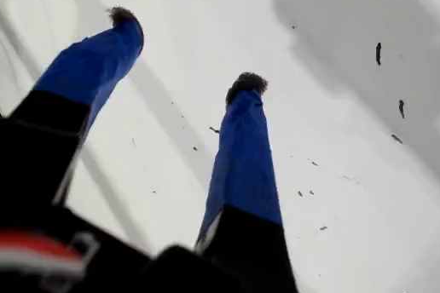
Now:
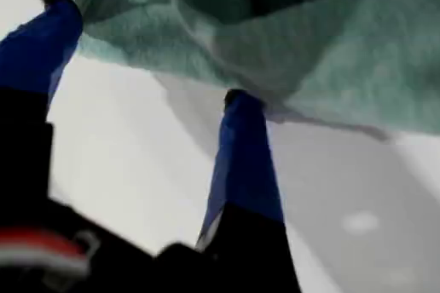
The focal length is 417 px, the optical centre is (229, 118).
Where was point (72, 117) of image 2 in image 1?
out of view
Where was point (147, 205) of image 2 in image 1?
out of view
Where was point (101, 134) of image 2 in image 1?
out of view
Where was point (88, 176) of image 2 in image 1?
out of view
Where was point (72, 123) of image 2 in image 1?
out of view
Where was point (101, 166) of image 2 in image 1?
out of view
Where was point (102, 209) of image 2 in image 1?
[146, 11]
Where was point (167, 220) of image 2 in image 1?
out of view
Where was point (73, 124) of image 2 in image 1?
out of view
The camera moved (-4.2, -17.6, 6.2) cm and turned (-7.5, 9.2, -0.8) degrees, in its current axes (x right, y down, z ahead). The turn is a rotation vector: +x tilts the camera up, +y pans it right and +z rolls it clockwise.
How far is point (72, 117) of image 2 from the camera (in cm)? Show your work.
Match in image 1: out of view, so can't triangulate
Depth by eye ≈ 21.6 cm
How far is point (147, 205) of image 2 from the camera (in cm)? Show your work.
Match in image 1: out of view, so can't triangulate
Depth by eye ≈ 21.5 cm
